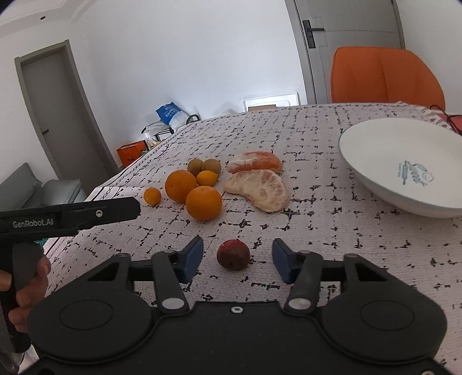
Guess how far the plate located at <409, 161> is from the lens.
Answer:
The range from the camera to the plate located at <409, 161> is 8.2 in.
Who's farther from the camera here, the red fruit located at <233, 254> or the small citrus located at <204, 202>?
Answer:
In terms of distance to the camera, between the red fruit located at <233, 254> and the small citrus located at <204, 202> the larger belongs to the small citrus.
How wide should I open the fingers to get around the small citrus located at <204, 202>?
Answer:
A gripper closing on the small citrus located at <204, 202> needs an opening of about 1.5 in.
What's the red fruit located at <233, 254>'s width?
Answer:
To fit around the red fruit located at <233, 254>, the fingers should spread 1.0 in.
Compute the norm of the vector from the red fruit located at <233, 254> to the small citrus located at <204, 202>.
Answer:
The actual distance between the red fruit located at <233, 254> and the small citrus located at <204, 202> is close to 3.0 in.
